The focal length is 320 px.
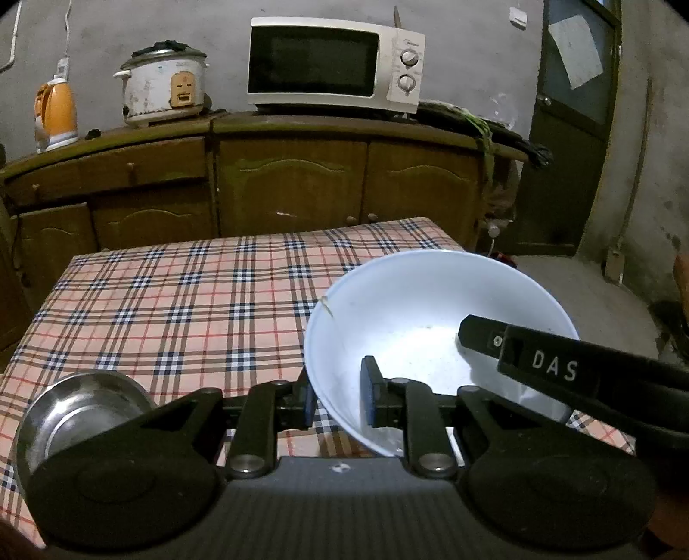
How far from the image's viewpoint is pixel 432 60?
101.8 cm

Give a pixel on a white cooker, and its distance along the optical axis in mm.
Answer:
[162, 88], 652 mm

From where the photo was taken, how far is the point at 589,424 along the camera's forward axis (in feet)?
1.037

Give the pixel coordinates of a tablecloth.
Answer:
(181, 302)

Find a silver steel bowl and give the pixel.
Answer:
(78, 414)

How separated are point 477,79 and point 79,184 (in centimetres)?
150.4

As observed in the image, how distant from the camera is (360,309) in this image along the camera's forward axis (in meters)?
0.174

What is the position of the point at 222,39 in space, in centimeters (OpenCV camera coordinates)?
(-44.4, -93.1, 84.2)

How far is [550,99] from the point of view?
1.205 m

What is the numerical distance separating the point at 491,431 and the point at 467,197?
3.015ft

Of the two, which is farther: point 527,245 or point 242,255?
point 527,245

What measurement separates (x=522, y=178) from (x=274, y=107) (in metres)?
1.365

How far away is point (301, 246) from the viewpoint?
0.650m

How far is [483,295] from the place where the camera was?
17.7 centimetres

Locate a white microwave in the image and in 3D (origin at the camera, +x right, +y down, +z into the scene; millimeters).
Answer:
(336,65), at (-19, -579, 667)

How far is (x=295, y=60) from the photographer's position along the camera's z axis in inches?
25.37

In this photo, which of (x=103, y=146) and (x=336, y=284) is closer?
(x=336, y=284)

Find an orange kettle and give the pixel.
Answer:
(58, 112)

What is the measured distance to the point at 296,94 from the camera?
69.7 cm

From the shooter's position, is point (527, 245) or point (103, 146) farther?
point (527, 245)

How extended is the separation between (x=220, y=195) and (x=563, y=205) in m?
1.962

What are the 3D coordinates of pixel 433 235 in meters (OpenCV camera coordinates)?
(0.218, -0.142, 0.754)

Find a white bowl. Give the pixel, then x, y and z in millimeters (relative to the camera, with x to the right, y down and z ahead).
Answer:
[431,328], at (53, 21, 190)
